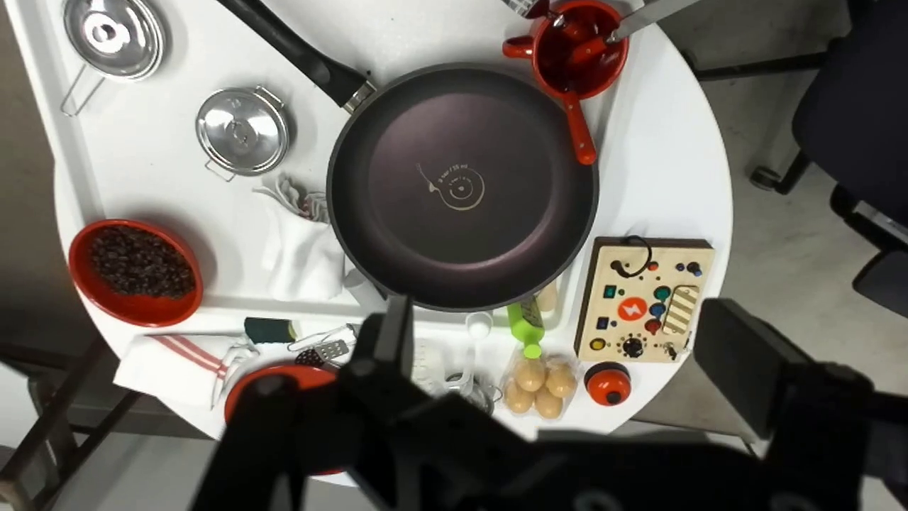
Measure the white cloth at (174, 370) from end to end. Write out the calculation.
Actual size ≈ 17.9 cm
Opposite edges: (118, 369), (236, 372)
Size in the image = √((236 - 118)² + (372 - 369)²) = 118 px
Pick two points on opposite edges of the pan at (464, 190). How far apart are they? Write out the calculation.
Actual size ≈ 24.7 cm
Opposite edges: (359, 269), (417, 70)
Size in the image = √((417 - 359)² + (269 - 70)²) = 207 px
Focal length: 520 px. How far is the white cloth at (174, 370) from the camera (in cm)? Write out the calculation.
Distance from the camera = focal length · actual size / size in the image = 520 · 17.9 / 118 = 78.9 cm
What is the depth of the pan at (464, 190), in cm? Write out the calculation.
Distance from the camera = focal length · actual size / size in the image = 520 · 24.7 / 207 = 62.0 cm
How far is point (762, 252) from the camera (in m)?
1.508
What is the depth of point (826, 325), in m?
1.636
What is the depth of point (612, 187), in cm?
64.7
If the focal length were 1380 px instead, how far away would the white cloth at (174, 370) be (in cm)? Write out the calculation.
Distance from the camera = focal length · actual size / size in the image = 1380 · 17.9 / 118 = 209.3 cm
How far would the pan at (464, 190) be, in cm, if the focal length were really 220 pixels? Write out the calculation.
Distance from the camera = focal length · actual size / size in the image = 220 · 24.7 / 207 = 26.3 cm
